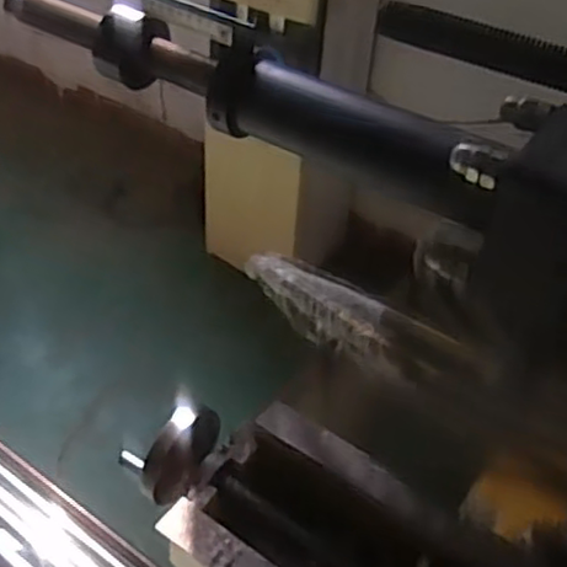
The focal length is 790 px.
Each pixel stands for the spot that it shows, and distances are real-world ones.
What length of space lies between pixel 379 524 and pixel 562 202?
76.5 centimetres

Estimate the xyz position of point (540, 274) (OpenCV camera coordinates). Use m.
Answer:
(0.156, -0.006, 0.500)

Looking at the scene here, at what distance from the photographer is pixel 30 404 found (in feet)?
6.238

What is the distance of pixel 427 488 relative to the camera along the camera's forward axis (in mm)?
1267

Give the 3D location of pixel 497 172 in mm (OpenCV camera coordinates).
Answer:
(126, -67, 479)

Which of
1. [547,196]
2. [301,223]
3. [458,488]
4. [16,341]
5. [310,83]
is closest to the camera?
[547,196]

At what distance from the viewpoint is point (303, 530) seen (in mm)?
1164

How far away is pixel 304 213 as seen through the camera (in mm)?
2305

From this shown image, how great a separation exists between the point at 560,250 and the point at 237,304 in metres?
1.630

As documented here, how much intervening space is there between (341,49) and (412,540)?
1.156 m

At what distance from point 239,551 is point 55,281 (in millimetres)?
1334

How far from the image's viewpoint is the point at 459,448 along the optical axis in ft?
4.130

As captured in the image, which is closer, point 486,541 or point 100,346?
point 486,541

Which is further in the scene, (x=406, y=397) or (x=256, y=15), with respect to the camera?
(x=256, y=15)

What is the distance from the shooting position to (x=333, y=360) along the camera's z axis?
1.344m

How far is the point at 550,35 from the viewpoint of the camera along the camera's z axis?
1.802 meters

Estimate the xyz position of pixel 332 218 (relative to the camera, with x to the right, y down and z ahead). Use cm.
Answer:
(14.0, -19.3, 231.8)

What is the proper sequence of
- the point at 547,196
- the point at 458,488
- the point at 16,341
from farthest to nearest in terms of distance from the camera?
the point at 16,341
the point at 458,488
the point at 547,196

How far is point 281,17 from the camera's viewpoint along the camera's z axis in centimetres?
174.3

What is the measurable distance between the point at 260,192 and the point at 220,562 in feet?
3.738

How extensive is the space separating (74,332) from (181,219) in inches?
19.50

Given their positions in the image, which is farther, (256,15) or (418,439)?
(256,15)

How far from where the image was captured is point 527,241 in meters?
0.494
